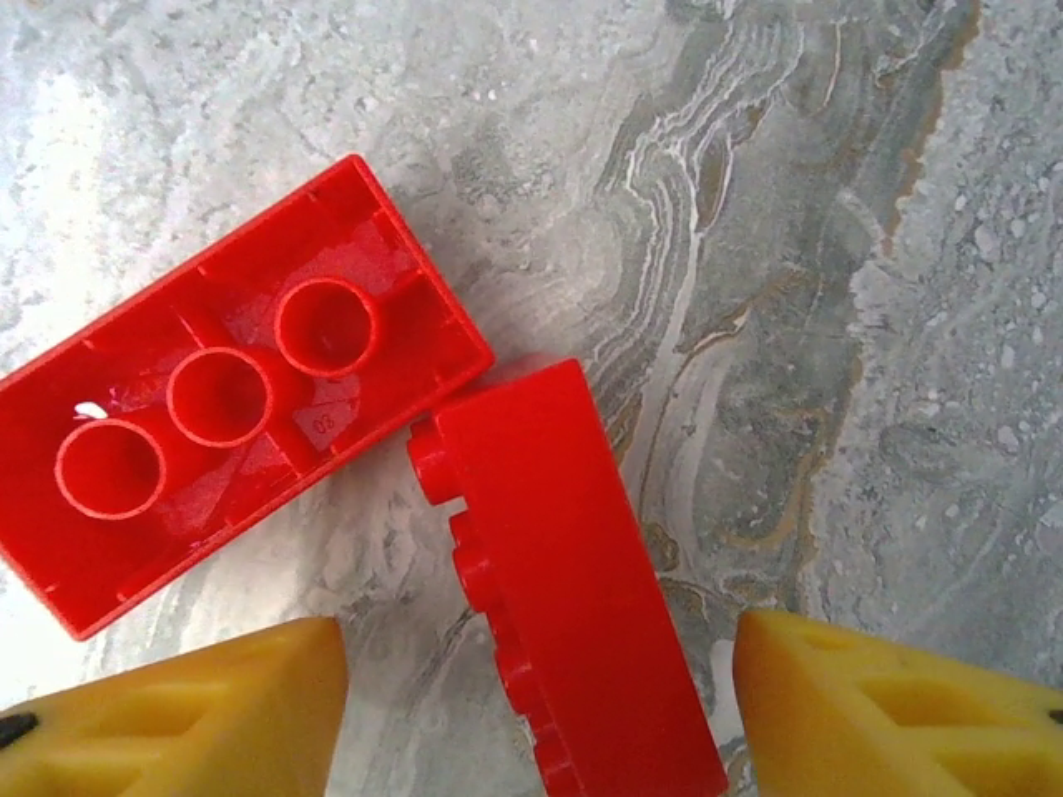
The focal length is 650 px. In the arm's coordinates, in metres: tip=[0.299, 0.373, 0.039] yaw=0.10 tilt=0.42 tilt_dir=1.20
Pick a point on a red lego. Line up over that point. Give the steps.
Red lego: pixel (311, 332)
Going straight down, the gripper lands at: (541, 644)
Offset right in the image ≈ -0.030 m
Offset up in the image ≈ 0.045 m
Image right, in the arm's axes = (cos(yaw), sin(yaw)) = (cos(0.10), sin(0.10)) = (0.995, 0.100)
Image up, in the arm's axes = (-sin(yaw), cos(yaw)) = (-0.100, 0.995)
Move = offset right · image right + offset up · image up = -0.030 · (0.995, 0.100) + 0.045 · (-0.100, 0.995) = (-0.034, 0.042) m
New position = tip + move = (0.299, 0.373) + (-0.034, 0.042) = (0.265, 0.415) m
Length of the move = √((-0.034)² + 0.042²) = 0.054 m
Lined up before the move (within 0.02 m)? 0.054 ≥ 0.02, so no
